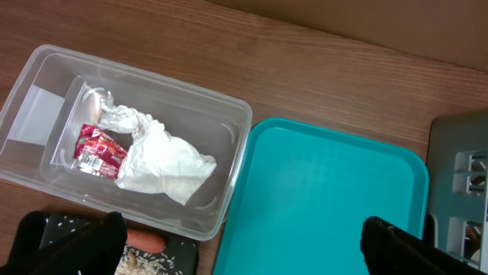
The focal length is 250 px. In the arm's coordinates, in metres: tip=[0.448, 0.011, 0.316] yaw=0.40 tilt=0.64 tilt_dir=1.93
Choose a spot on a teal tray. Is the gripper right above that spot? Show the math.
Teal tray: at (325, 178)
Where the gripper would land: (237, 194)
Error right in the image ≈ 0.148 m
Error up in the image ≈ 0.026 m
Image right, in the arm's axes = (cos(yaw), sin(yaw)) = (cos(0.40), sin(0.40)) = (0.921, 0.389)
Image up, in the arm's axes = (-sin(yaw), cos(yaw)) = (-0.389, 0.921)
Move = error right × image right + error up × image up = 0.148 × (0.921, 0.389) + 0.026 × (-0.389, 0.921) = (0.126, 0.082) m
New position = tip + move = (0.448, 0.011) + (0.126, 0.082) = (0.574, 0.093) m
Length of the move = √(0.126² + 0.082²) = 0.150 m
Lined up (within 0.02 m)? 0.150 ≥ 0.02, so no
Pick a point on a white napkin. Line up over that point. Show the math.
White napkin: at (165, 167)
Where the gripper would land: (237, 194)
Error right in the image ≈ -0.110 m
Error up in the image ≈ 0.039 m
Image right, in the arm's axes = (cos(yaw), sin(yaw)) = (cos(0.40), sin(0.40)) = (0.921, 0.389)
Image up, in the arm's axes = (-sin(yaw), cos(yaw)) = (-0.389, 0.921)
Move = error right × image right + error up × image up = -0.110 × (0.921, 0.389) + 0.039 × (-0.389, 0.921) = (-0.116, -0.007) m
New position = tip + move = (0.448, 0.011) + (-0.116, -0.007) = (0.332, 0.004) m
Length of the move = √((-0.116)² + (-0.007)²) = 0.116 m
Lined up already (within 0.02 m)? 0.116 ≥ 0.02, so no
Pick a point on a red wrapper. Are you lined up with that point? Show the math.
Red wrapper: at (101, 155)
Where the gripper would land: (237, 194)
Error right in the image ≈ -0.211 m
Error up in the image ≈ 0.056 m
Image right, in the arm's axes = (cos(yaw), sin(yaw)) = (cos(0.40), sin(0.40)) = (0.921, 0.389)
Image up, in the arm's axes = (-sin(yaw), cos(yaw)) = (-0.389, 0.921)
Move = error right × image right + error up × image up = -0.211 × (0.921, 0.389) + 0.056 × (-0.389, 0.921) = (-0.216, -0.031) m
New position = tip + move = (0.448, 0.011) + (-0.216, -0.031) = (0.232, -0.020) m
Length of the move = √((-0.216)² + (-0.031)²) = 0.218 m
Lined up (within 0.02 m)? 0.218 ≥ 0.02, so no
